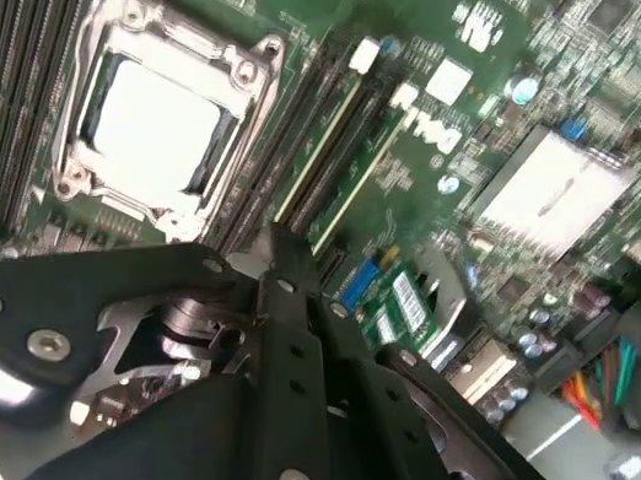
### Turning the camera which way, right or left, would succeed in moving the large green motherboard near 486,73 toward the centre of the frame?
right

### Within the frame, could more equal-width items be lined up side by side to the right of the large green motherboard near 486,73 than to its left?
no

